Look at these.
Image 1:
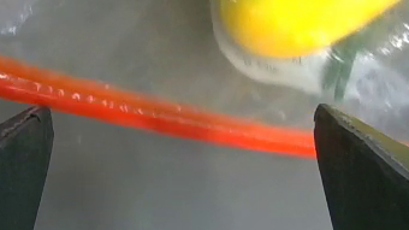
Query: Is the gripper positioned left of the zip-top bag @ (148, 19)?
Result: No
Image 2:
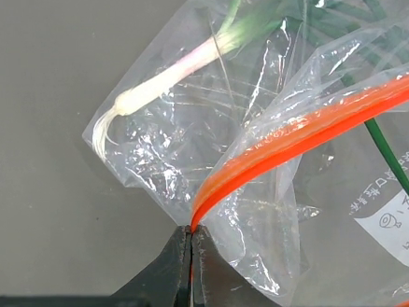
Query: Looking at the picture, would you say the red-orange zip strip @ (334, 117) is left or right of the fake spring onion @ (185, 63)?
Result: right
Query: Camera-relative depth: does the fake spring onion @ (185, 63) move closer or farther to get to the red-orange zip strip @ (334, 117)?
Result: closer
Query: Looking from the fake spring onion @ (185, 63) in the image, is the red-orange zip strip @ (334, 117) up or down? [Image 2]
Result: down
